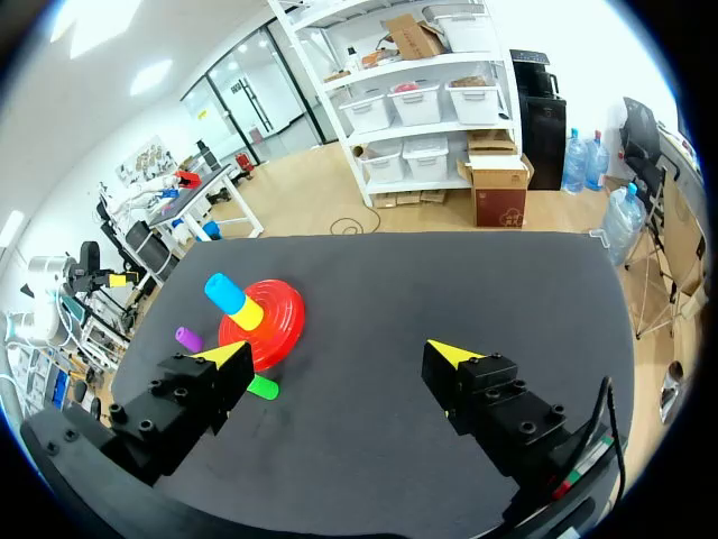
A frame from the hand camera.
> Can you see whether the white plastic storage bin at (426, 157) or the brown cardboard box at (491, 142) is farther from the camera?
white plastic storage bin
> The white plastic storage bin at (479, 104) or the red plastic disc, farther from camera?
white plastic storage bin
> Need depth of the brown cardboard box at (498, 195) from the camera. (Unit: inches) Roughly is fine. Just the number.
41
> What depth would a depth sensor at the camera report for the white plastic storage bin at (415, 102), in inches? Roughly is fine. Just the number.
42
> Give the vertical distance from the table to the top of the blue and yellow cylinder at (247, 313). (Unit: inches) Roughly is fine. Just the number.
5
